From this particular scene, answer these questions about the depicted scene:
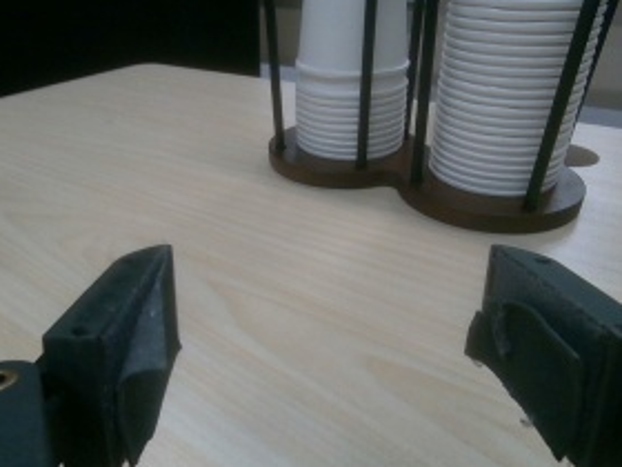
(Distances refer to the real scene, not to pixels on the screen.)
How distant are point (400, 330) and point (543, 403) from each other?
117mm

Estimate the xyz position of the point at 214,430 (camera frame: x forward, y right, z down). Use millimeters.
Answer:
(158, -32, 66)

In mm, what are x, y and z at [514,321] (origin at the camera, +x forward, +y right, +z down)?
(88, 36, 16)

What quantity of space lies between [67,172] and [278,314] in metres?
0.235

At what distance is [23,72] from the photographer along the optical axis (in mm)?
1092

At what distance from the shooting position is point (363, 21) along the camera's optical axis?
11.01 inches

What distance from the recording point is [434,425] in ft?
0.518

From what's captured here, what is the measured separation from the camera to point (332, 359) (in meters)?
0.185

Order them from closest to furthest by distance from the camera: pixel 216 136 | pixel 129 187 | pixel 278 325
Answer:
1. pixel 278 325
2. pixel 129 187
3. pixel 216 136

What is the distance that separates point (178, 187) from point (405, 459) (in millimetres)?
232

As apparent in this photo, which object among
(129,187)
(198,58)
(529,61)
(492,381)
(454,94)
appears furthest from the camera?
(198,58)

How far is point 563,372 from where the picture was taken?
0.246ft

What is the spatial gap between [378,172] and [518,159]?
8.1 centimetres

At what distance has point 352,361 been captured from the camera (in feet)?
0.600

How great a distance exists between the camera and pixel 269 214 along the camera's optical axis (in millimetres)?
283

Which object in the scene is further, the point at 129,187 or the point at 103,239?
the point at 129,187

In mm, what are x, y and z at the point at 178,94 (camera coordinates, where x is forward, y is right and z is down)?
(521, -144, -151)

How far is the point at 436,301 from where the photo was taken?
8.32 inches

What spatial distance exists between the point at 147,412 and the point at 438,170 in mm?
247

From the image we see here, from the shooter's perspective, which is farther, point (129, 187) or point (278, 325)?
point (129, 187)

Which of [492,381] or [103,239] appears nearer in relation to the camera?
[492,381]

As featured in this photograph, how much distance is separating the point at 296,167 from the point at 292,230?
6.5 cm

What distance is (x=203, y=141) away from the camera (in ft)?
1.291
